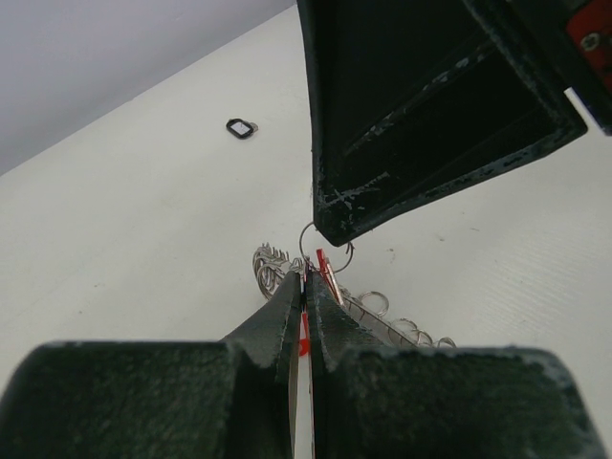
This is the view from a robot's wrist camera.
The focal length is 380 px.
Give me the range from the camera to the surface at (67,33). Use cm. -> Approximately 49.9 cm.
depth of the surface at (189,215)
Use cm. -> Approximately 38.1 cm.
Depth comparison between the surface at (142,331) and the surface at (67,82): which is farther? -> The surface at (67,82).
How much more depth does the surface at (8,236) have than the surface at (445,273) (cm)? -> Approximately 11.2 cm.
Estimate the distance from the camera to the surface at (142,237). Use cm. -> Approximately 37.1 cm.
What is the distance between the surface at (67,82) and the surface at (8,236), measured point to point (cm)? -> Approximately 24.6 cm.
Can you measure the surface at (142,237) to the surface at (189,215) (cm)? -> Approximately 5.1 cm.
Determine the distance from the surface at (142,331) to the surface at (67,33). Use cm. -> Approximately 44.3 cm.
